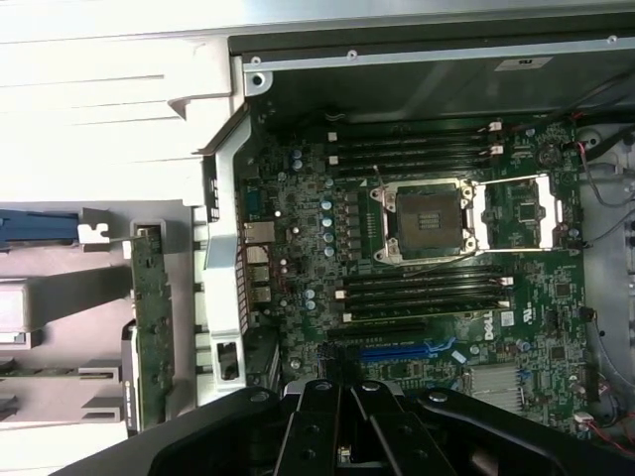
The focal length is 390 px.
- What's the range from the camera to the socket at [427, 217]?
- Close to 13.8 in.
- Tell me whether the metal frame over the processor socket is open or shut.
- The metal frame is open, swung away to the right of the socket.
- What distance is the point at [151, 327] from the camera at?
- Maybe 12.1 in.
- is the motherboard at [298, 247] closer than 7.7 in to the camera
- no
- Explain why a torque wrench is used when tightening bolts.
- It lets you tighten a bolt to a set torque so that it is neither too loose nor too tight.
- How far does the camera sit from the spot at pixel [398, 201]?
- The depth is 13.7 in.
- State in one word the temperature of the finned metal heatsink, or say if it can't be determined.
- Unknown
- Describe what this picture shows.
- It shows the inside of a computer case from above, with a green circuit board on the right, a separate green card on the left and a black gripper at the bottom.
